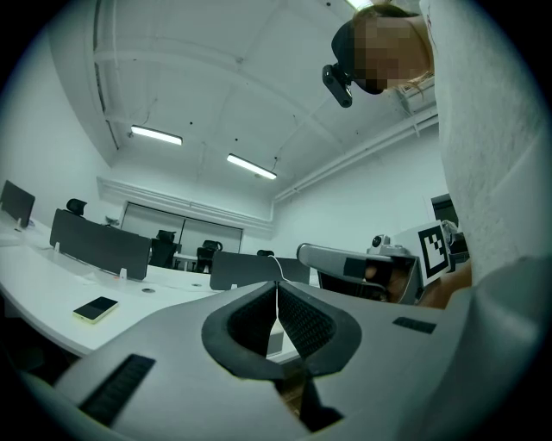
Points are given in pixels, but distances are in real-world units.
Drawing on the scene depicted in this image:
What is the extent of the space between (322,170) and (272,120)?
1546 mm

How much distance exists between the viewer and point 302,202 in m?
3.58

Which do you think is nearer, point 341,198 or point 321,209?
point 341,198

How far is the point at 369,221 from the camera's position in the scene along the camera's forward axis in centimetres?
199.7

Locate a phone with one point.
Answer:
(94, 308)

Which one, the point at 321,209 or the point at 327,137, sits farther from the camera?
the point at 321,209

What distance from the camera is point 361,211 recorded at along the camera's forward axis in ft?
7.08

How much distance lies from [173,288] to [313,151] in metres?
3.42

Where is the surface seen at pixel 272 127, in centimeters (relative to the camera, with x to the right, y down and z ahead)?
(-8.4, -198.1, 243.9)

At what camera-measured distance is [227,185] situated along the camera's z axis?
3915 millimetres

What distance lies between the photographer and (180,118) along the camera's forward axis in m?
2.08

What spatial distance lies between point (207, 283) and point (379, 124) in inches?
141.91

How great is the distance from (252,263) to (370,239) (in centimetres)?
206.1

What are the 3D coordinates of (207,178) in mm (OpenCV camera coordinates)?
(-2101, -1254, 3628)

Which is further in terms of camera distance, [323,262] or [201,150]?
[201,150]

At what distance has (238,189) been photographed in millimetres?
4083

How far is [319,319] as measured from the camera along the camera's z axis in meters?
0.06

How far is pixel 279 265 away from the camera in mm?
945
